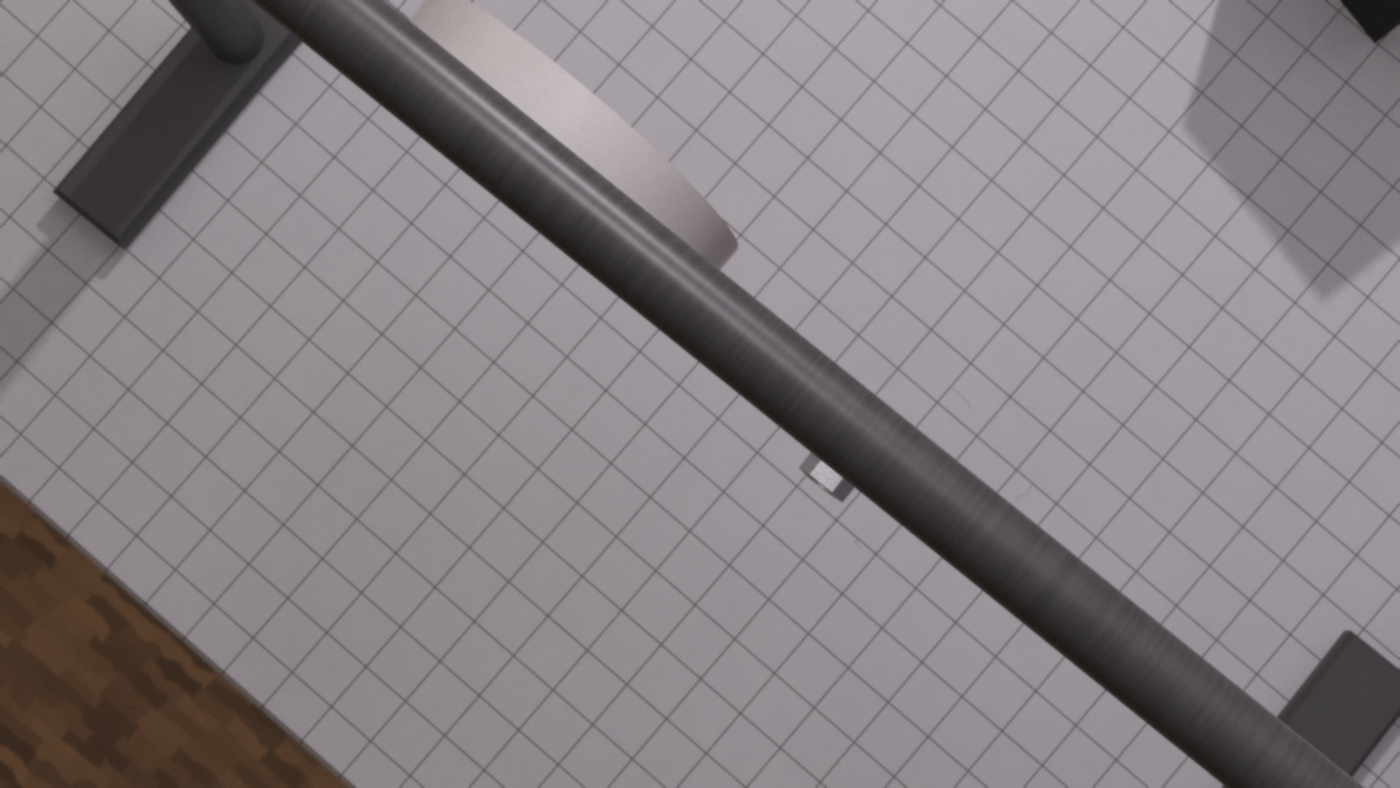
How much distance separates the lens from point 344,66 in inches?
21.77

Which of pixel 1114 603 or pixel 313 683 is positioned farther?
pixel 313 683

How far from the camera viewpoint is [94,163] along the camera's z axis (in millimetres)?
836

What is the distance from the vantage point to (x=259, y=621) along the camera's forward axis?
2.738ft

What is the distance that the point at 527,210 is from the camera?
0.549 m

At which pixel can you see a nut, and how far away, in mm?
(826,477), 644 mm

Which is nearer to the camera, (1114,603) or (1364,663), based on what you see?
(1114,603)

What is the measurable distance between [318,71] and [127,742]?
758 millimetres

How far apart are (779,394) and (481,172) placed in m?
0.083

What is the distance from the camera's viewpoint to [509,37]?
571 millimetres

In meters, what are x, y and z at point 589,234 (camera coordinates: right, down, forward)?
(-0.024, -0.035, 0.545)

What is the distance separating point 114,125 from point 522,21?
143 mm

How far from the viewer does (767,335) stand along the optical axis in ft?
1.783

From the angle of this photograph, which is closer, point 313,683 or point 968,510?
point 968,510

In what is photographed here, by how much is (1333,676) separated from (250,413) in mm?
374

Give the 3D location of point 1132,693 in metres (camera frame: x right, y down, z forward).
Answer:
(0.094, 0.065, 0.539)

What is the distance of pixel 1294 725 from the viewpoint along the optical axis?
2.688ft

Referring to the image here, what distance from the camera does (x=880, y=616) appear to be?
835 mm
